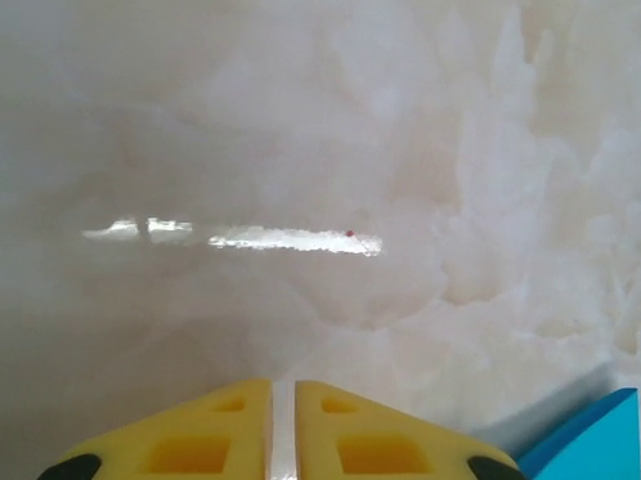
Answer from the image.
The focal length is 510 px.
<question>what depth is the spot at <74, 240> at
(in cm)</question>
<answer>8 centimetres</answer>
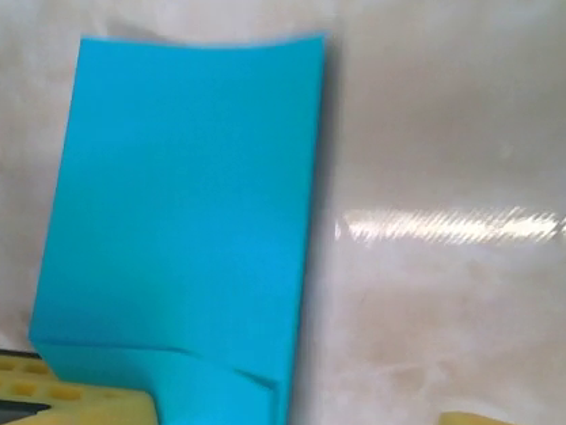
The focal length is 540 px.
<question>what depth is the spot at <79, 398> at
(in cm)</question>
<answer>16 centimetres</answer>
